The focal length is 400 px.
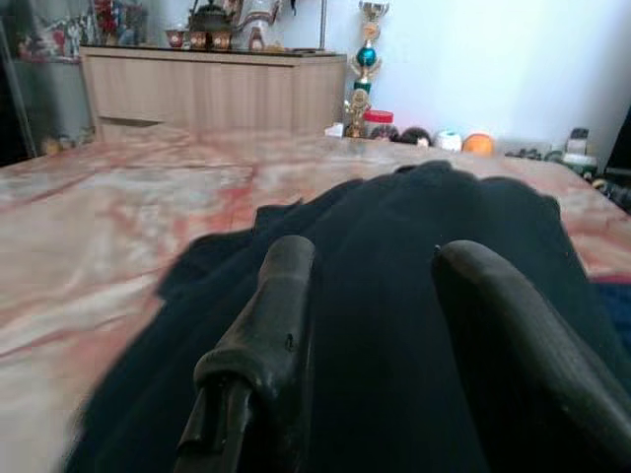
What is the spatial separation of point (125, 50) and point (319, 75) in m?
0.483

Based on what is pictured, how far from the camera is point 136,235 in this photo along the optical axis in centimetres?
35.6

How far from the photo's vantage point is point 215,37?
960 millimetres

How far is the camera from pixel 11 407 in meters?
0.183

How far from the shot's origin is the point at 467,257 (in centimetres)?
8.7

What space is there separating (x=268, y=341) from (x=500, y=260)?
52 mm

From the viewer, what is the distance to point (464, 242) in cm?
9.4

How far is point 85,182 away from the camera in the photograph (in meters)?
0.479

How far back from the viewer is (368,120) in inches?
49.59

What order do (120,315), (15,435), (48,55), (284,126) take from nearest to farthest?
(15,435) < (120,315) < (284,126) < (48,55)

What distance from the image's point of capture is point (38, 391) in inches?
7.55

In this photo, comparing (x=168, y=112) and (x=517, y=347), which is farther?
(x=168, y=112)

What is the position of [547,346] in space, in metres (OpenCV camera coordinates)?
(0.036, 0.018, 0.061)

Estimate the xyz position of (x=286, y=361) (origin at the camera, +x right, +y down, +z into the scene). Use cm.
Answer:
(-0.5, 2.0, 6.0)

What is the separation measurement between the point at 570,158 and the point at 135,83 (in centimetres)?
132.0

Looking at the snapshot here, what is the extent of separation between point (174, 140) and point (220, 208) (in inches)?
14.74

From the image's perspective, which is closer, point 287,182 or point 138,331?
point 138,331

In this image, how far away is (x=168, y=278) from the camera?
27.8 cm

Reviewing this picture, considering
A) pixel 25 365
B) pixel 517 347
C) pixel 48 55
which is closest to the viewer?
pixel 517 347

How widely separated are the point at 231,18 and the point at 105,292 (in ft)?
3.175

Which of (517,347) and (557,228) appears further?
(557,228)

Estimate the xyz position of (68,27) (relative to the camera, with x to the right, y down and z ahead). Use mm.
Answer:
(-832, -678, 1319)
